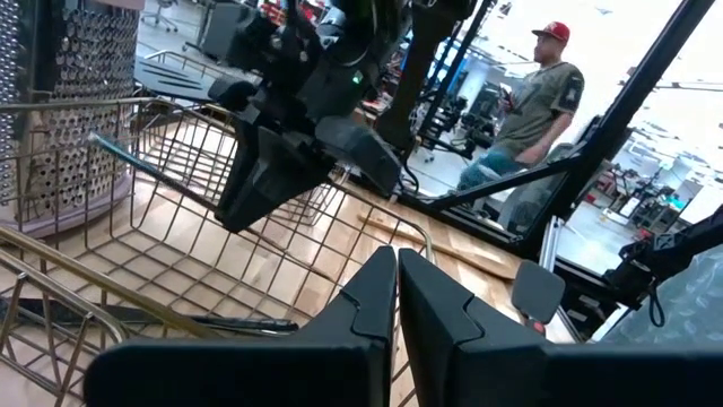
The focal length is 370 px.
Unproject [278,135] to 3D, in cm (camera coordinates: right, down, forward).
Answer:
(-5.8, -4.8, 24.6)

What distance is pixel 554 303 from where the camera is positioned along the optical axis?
562 millimetres

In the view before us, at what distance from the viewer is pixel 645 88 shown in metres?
0.671

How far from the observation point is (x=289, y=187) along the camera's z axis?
0.267 meters

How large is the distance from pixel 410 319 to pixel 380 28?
0.776 feet

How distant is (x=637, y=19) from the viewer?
3209 millimetres

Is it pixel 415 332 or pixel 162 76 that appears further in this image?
pixel 162 76

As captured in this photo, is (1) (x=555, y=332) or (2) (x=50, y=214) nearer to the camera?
(2) (x=50, y=214)

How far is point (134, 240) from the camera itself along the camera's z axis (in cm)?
35.0

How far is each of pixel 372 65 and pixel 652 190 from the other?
14.075 ft

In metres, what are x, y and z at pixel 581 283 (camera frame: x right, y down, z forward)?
(0.495, 0.176, 0.829)

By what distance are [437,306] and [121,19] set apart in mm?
354

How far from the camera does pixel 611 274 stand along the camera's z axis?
835 millimetres

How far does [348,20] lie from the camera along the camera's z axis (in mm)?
255

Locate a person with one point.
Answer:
[540,89]

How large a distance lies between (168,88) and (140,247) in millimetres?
170

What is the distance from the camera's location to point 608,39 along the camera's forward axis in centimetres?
333.3

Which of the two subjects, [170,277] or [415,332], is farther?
[170,277]
